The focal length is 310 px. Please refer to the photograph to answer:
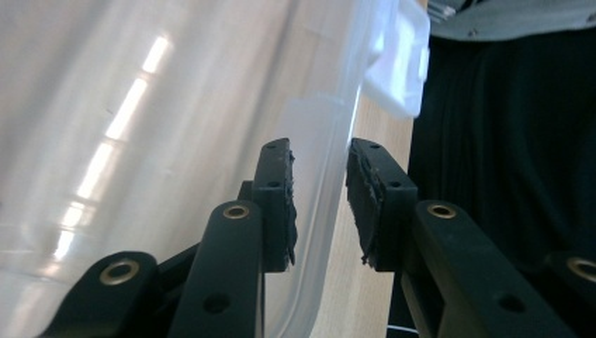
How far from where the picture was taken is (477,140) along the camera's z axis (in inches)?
9.42

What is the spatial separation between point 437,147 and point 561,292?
8.66 inches

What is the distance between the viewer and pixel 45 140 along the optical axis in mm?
173

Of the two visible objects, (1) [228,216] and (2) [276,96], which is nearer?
(1) [228,216]

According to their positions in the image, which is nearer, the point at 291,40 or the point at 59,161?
the point at 59,161

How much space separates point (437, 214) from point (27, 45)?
0.802ft

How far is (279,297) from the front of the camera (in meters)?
0.178

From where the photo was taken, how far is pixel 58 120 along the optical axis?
0.178 meters

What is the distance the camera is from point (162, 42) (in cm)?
20.8

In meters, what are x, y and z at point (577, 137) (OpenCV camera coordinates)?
(0.179, -0.021, 0.194)

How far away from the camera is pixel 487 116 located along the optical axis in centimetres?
24.3

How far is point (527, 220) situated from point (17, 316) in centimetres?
29.4

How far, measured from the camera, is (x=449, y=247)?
6.2 cm

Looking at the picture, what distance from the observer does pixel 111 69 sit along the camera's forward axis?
19.4cm

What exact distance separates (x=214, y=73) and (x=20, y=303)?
0.166 meters

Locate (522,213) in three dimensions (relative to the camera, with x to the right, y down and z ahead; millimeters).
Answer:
(147, 29, 199)

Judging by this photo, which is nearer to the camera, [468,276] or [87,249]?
[468,276]
